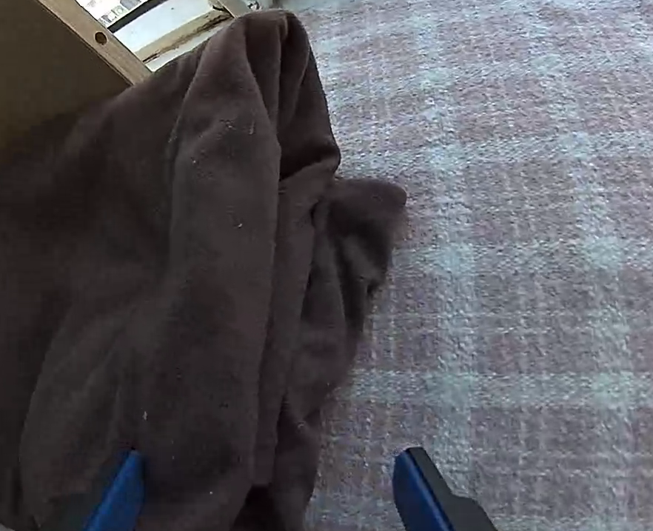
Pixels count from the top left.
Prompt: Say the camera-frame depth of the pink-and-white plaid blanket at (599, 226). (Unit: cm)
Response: 12.3 cm

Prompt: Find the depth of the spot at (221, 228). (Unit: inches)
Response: 4.5 in

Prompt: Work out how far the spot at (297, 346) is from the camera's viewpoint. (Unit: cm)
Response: 13.4 cm

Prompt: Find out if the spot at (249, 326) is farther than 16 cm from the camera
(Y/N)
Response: N

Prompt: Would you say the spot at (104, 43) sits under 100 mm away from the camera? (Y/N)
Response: N

